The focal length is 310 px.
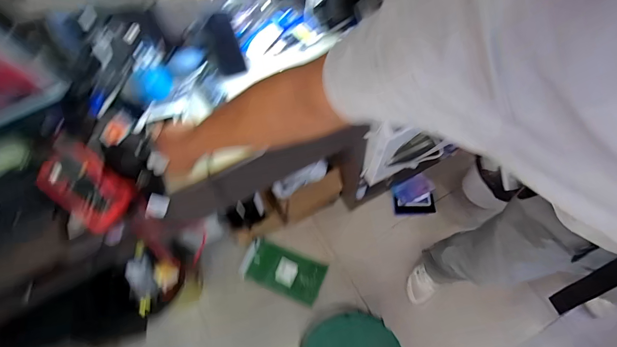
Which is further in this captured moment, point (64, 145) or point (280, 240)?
point (280, 240)

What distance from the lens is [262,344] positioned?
49.84 inches

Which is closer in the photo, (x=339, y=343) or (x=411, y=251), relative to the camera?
(x=339, y=343)

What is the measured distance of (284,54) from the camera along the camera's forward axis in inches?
30.45

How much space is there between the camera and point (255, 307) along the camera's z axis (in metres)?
1.316

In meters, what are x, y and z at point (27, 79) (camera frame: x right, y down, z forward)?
(-0.535, -0.179, 0.596)

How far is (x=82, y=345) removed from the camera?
3.436ft

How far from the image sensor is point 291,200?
117.8 centimetres

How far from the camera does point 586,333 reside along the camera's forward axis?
1.078 m

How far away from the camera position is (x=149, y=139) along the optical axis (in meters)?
0.656

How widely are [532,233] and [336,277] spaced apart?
0.843 metres

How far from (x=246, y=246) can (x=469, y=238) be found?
885 mm

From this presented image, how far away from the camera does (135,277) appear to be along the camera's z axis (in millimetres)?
1072

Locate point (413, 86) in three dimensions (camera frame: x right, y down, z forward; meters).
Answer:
(0.085, -0.071, 0.254)

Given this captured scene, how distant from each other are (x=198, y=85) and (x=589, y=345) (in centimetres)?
148.5

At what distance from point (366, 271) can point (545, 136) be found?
1161 mm

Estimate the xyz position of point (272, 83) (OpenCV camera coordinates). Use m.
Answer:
(-0.044, -0.111, 0.386)

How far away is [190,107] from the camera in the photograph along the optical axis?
27.50 inches

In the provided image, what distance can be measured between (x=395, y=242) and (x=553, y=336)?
61.2 centimetres

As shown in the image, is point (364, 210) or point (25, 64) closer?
point (25, 64)

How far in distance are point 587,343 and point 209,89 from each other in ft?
4.771

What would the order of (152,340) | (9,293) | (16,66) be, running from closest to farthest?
(16,66)
(9,293)
(152,340)

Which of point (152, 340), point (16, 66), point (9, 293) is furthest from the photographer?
point (152, 340)
